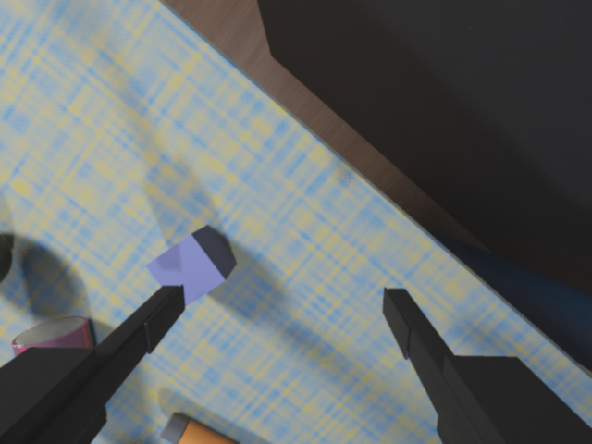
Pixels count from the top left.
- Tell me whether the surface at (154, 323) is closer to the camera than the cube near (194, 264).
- Yes.
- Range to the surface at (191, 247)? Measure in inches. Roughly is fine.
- 6 in.
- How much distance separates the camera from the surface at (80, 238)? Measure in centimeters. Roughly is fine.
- 18 cm.
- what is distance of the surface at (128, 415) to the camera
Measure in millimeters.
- 195 mm.
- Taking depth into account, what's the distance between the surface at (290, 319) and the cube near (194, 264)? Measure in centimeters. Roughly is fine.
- 7 cm.
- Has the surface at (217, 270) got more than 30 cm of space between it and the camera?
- No.
